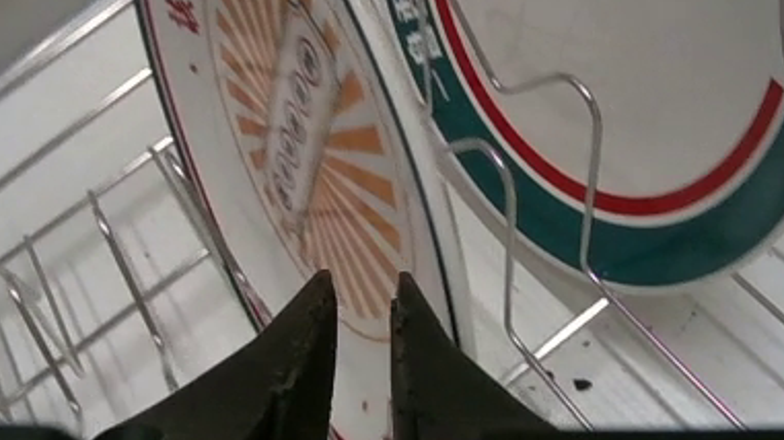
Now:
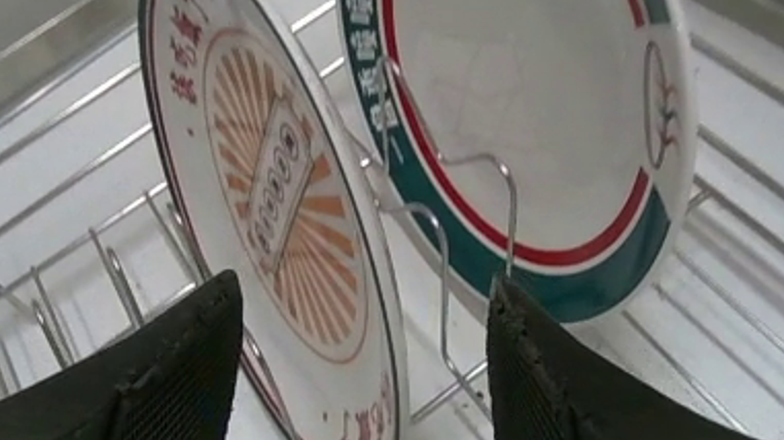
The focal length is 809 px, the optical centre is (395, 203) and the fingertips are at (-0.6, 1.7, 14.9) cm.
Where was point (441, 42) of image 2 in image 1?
out of view
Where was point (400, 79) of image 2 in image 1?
out of view
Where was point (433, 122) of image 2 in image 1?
[486, 42]
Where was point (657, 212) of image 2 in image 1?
out of view
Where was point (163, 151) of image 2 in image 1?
[162, 91]
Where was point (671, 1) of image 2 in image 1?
out of view
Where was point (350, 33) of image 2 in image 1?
out of view
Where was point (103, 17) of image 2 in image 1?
out of view
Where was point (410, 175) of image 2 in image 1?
[458, 116]
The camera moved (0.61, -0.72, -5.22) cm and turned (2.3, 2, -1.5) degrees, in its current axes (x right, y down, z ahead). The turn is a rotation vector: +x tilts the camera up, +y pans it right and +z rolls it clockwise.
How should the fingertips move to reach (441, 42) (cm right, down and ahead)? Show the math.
Same point in image 1: out of view, so can't triangulate
Depth by eye ≈ 29.3 cm
Right of the camera = (x - centre x) · depth / focal length = (441 - 395) · 29.3 / 809 = 1.7 cm
Down from the camera = (y - centre y) · depth / focal length = (42 - 203) · 29.3 / 809 = -5.8 cm
From the fingertips = (right, down, depth) - fingertips = (1.7, -5.8, 29.3) - (-0.6, 1.7, 14.9) = (2.3, -7.5, 14.4) cm
Would the fingertips close on that exact spot? no
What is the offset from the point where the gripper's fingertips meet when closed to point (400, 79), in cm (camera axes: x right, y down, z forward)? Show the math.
Same point in image 1: out of view, so can't triangulate
Depth by eye ≈ 32.0 cm
Right of the camera = (x - centre x) · depth / focal length = (400 - 395) · 32.0 / 809 = 0.2 cm
Down from the camera = (y - centre y) · depth / focal length = (79 - 203) · 32.0 / 809 = -4.9 cm
From the fingertips = (right, down, depth) - fingertips = (0.2, -4.9, 32.0) - (-0.6, 1.7, 14.9) = (0.8, -6.6, 17.1) cm
Would the fingertips close on that exact spot? no
